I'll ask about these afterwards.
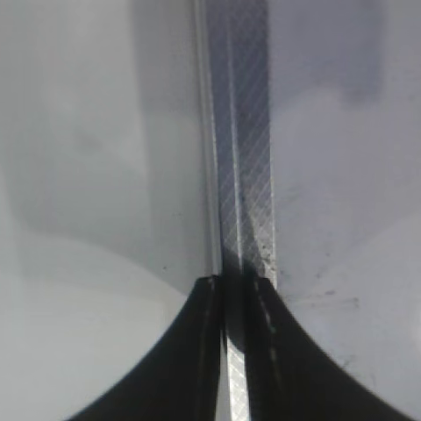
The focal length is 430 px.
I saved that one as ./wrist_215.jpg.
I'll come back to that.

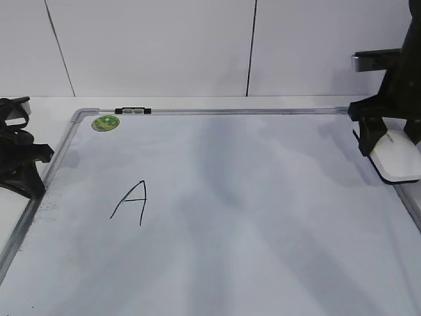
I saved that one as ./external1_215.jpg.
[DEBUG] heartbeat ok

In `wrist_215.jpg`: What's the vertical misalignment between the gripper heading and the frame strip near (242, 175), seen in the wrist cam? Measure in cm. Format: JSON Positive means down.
{"down_cm": -3.3}
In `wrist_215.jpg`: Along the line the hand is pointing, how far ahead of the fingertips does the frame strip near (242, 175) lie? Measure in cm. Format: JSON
{"estimate_cm": 1.9}
